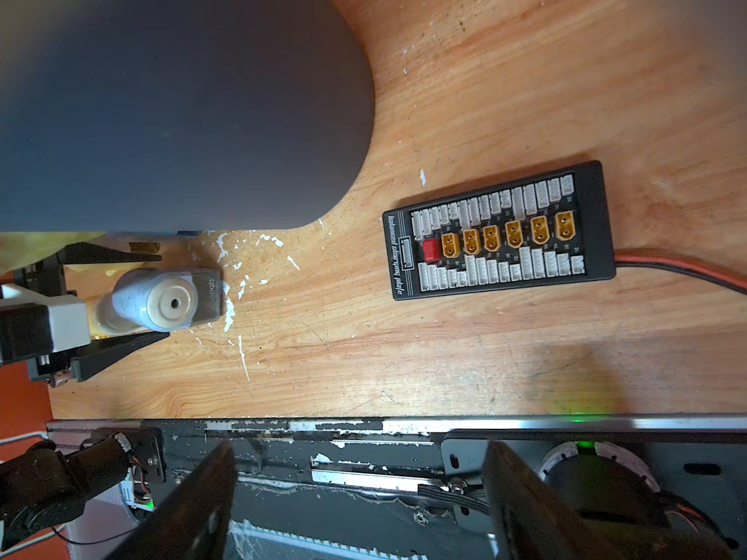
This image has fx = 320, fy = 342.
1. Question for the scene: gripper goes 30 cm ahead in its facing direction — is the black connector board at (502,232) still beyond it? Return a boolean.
False
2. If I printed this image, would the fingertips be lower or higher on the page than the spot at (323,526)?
Higher
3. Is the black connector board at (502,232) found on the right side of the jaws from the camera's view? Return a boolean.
True
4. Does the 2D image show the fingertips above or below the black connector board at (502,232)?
Below
